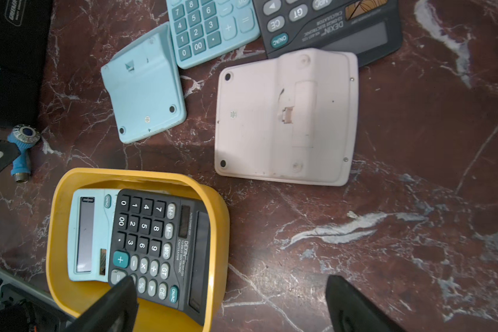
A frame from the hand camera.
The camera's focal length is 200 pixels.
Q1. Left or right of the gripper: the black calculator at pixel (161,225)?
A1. Left.

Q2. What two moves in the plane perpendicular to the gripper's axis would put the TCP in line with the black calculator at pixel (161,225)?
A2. 83 mm to the left; 69 mm down.

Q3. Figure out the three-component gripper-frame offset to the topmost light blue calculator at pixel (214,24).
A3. 22 mm to the left; 131 mm up; 235 mm forward.

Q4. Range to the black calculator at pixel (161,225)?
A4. 235 mm.

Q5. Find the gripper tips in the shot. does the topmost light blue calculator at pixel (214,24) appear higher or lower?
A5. Higher.

